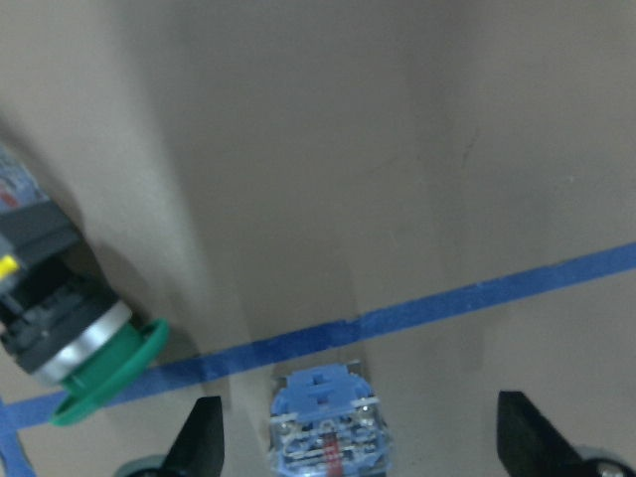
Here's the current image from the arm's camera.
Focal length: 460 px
Q: Which lies at the greater depth: the spot at (139, 128) or the spot at (477, 363)?
A: spot at (477, 363)
Q: Camera distance of the spot at (326, 453) (millimeters)? Number only.
A: 136
Q: how far is it the spot at (558, 176) to the spot at (139, 128)
[millimeters] Number only.
A: 136
Q: What depth would a depth sensor at the camera report for the spot at (512, 212) (millimeters)? Number only.
A: 156
Q: What's the camera depth reading for the spot at (23, 288) (millimeters)? Number only.
A: 111
Q: What's the distance to the spot at (526, 81) from the camera position (millimeters)? Number only.
A: 147
Q: what's the real distance the spot at (23, 288) to the spot at (512, 212)
[millimeters] Number only.
A: 145
